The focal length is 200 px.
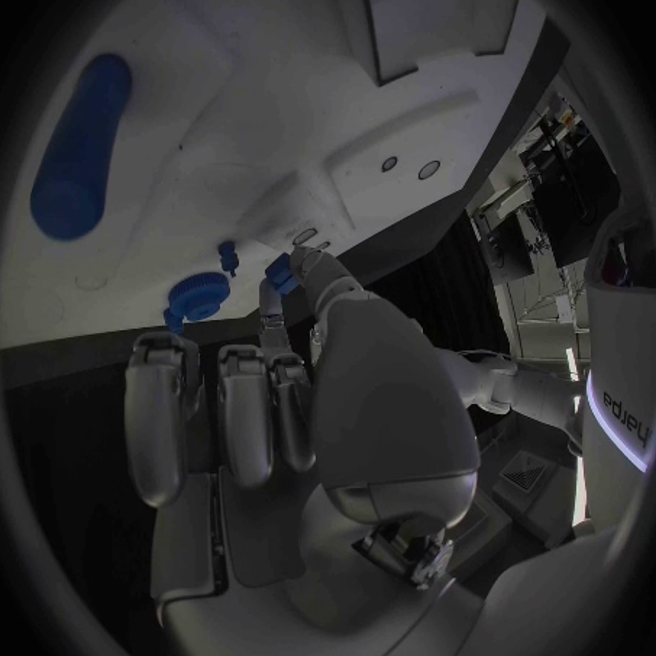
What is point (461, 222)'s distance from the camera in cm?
110.9

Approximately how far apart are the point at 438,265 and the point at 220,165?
1302mm

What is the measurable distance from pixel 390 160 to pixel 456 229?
1.40 metres

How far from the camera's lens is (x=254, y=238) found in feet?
0.42

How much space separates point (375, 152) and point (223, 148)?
0.289 feet

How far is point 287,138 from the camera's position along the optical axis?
7.6cm

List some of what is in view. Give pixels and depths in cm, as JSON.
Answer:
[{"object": "small blue peg", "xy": [229, 251], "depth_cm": 12.8}]

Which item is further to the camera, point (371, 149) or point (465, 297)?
point (465, 297)

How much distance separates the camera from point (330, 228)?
0.17 metres

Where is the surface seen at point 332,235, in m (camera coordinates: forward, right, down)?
(0.189, 0.005, -0.076)

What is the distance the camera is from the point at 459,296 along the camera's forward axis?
1.07 m

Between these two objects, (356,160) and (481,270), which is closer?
(356,160)

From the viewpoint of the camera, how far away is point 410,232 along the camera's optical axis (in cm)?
31.0

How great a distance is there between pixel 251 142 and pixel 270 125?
11mm

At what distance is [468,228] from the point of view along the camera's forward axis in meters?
1.10

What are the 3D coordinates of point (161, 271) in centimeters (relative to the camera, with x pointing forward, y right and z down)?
(10.9, -12.4, -3.4)

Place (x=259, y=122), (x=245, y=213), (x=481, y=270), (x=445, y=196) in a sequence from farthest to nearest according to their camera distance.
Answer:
(x=481, y=270) → (x=445, y=196) → (x=245, y=213) → (x=259, y=122)

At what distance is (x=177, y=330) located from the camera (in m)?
0.17
